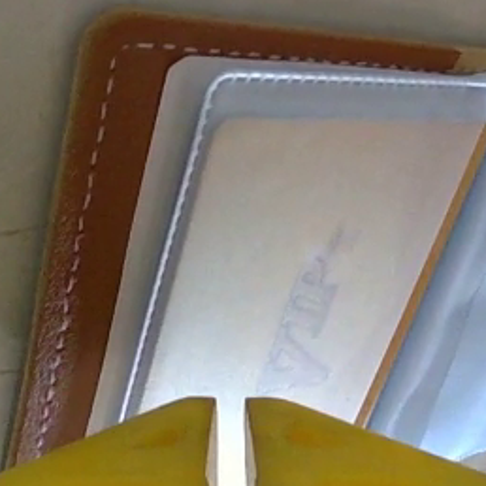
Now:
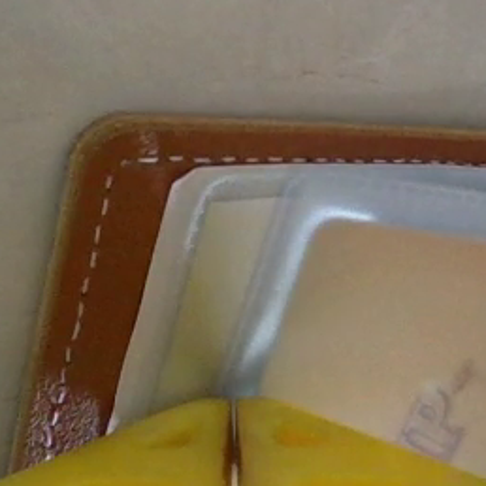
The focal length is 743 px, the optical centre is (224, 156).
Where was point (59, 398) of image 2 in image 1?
moved
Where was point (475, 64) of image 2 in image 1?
out of view
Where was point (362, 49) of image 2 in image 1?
out of view
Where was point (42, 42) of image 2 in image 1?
out of view
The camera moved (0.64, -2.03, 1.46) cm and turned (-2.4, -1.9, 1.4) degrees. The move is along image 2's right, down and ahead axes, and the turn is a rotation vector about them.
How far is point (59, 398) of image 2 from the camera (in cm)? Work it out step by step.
In image 1: it moved, so can't triangulate
Estimated depth ≈ 7.9 cm
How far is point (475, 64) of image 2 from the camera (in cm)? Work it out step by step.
In image 1: out of view, so can't triangulate
Estimated depth ≈ 9.2 cm
